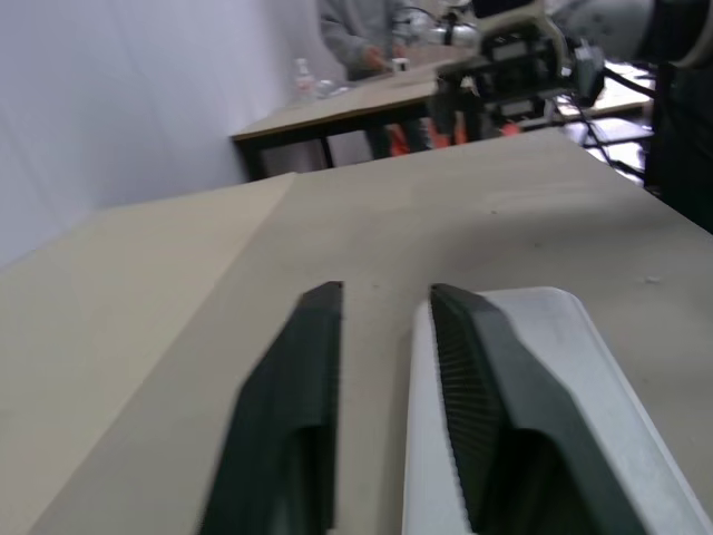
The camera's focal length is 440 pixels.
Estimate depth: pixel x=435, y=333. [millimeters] I'd say 96 millimeters.
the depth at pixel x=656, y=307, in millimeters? The camera is 255 millimeters from pixel x=656, y=307.
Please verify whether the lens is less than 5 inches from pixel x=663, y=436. No
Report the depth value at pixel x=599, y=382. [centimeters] It's roughly 20.9 centimeters from the lens.
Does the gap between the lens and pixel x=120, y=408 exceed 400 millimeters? No
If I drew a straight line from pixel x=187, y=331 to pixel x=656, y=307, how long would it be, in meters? 0.338 meters or so.
